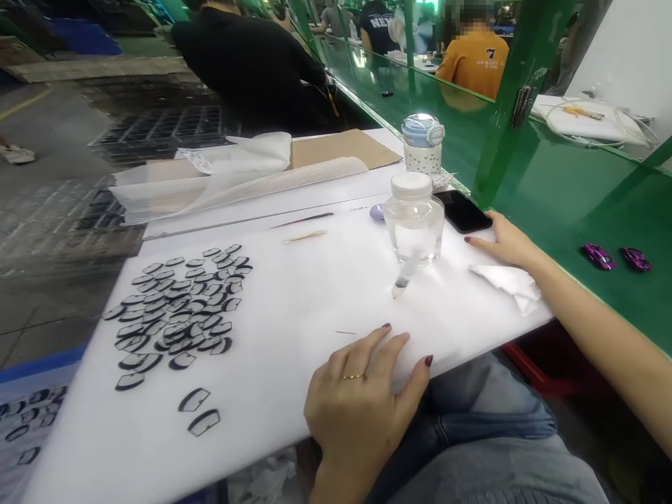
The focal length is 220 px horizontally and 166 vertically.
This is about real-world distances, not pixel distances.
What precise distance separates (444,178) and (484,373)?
0.479 metres

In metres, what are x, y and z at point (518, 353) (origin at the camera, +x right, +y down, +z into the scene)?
(0.602, 0.489, 0.610)

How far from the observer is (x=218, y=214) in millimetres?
563

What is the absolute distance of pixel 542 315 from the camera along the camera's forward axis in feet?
0.731

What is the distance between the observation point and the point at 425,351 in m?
0.226

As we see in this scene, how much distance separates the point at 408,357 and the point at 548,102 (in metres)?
1.302

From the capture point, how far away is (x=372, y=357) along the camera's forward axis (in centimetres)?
20.3

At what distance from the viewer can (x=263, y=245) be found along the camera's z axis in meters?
0.461

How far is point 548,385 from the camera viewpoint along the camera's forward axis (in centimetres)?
55.3

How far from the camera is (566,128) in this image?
533mm

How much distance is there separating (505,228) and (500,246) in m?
0.042

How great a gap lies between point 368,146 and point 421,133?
0.333 meters

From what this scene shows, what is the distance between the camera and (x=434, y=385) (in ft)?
1.177

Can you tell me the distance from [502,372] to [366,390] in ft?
1.007

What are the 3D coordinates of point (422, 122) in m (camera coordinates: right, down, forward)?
(0.138, -0.300, 0.364)

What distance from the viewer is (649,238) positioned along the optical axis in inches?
17.60

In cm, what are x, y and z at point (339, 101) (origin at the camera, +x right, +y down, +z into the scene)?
(2.2, -104.4, 127.0)

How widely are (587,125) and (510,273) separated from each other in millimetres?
939
